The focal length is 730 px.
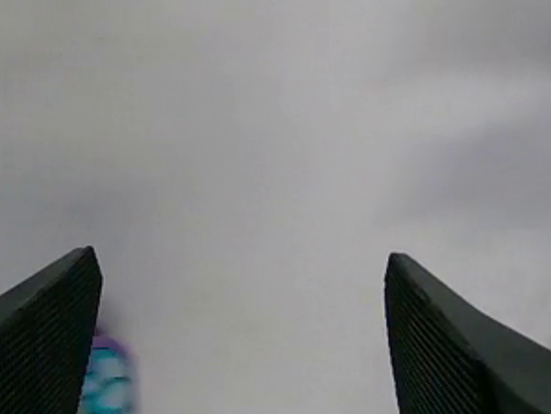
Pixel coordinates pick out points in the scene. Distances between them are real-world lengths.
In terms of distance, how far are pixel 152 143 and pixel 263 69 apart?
0.243 feet

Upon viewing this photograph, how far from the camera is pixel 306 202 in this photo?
1.370 ft

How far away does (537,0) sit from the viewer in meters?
0.510

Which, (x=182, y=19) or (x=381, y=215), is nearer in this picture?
(x=182, y=19)

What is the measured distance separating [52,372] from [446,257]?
41.7 centimetres

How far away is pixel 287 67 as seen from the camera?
1.275 ft

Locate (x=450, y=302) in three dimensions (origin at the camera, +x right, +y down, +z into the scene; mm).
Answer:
(27, 14, 112)

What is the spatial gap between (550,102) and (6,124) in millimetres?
405

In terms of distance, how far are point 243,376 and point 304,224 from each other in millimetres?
93

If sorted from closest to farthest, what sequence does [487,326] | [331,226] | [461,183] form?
[487,326], [331,226], [461,183]

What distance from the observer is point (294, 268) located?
42.3cm

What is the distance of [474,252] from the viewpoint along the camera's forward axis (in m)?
0.526

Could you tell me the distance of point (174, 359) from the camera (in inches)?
15.15

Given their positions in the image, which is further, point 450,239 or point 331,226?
point 450,239

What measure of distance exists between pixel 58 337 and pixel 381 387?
39.9 cm

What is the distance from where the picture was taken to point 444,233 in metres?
0.500

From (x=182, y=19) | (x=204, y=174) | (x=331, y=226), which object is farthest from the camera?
(x=331, y=226)

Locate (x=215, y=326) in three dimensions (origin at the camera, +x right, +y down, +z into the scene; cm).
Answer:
(-3.3, 6.4, 39.6)

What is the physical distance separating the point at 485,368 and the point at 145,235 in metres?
0.285

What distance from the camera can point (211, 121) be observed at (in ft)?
1.204

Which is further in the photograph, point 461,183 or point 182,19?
point 461,183

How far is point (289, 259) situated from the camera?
41.9 centimetres

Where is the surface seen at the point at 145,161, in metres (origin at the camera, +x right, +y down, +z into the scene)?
(-0.063, -0.022, 0.349)
